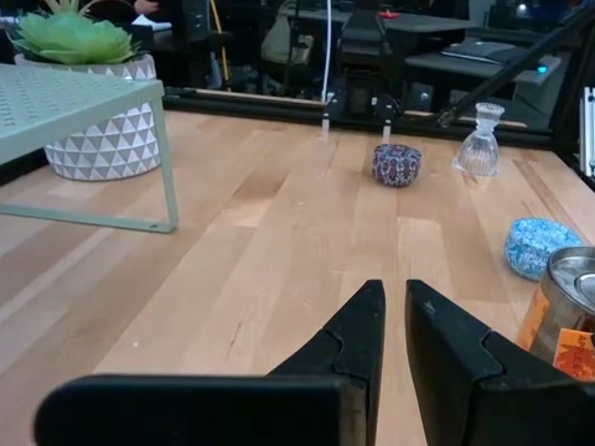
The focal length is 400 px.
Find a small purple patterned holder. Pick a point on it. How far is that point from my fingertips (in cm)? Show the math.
Where the fingertips would meet: pixel (391, 297), depth ~ 11.0 cm
Small purple patterned holder: pixel (396, 159), depth ~ 50.7 cm
Ahead = object depth - fingertip depth = 50.7 - 11.0 = 39.7 cm
Right of the fingertips ~ 4.2 cm
Down from the fingertips ~ -10.5 cm
Distance = sqrt(ahead**2 + right**2 + down**2) = sqrt(39.7**2 + 4.2**2 + (-10.5)**2) = 41.3 cm
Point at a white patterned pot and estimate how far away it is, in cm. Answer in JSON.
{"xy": [109, 153], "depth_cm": 45.5}
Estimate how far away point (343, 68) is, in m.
0.669
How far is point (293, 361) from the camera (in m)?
0.063
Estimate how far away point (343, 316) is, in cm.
8.1
